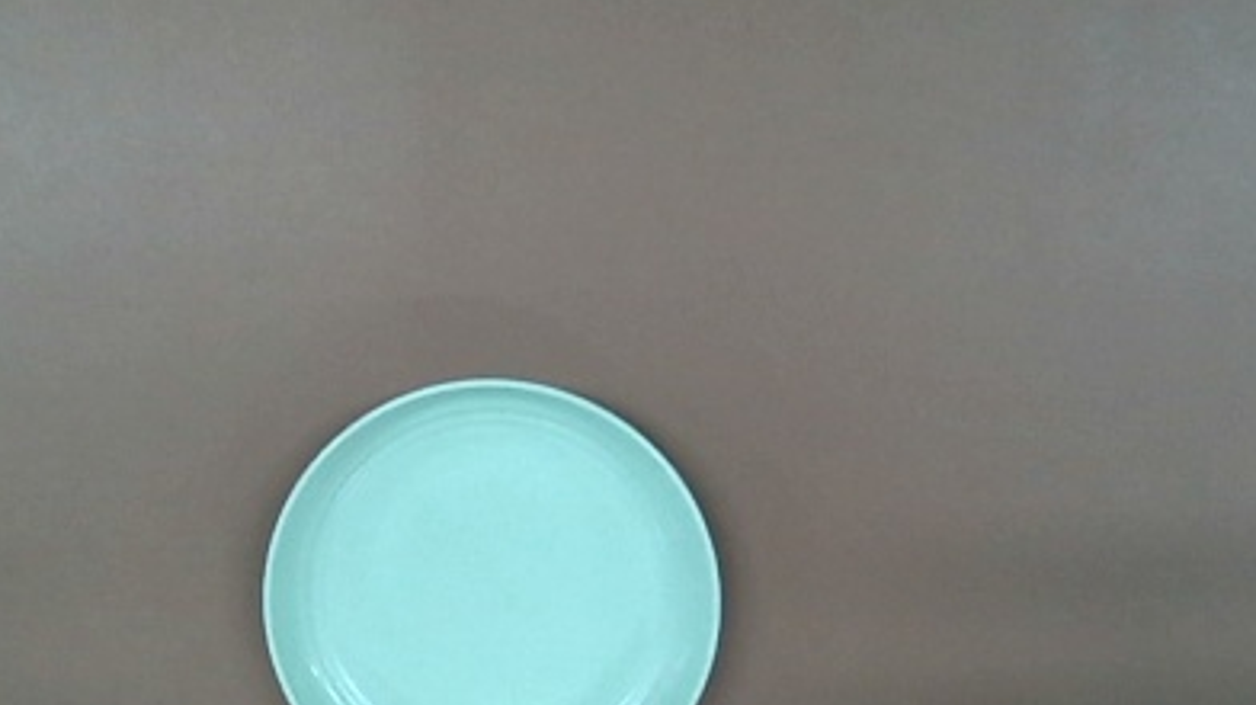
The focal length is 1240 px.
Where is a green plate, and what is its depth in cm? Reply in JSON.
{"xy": [491, 562], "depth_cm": 55.7}
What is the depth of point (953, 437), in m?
0.55
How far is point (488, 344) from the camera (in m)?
0.55
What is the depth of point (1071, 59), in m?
0.52
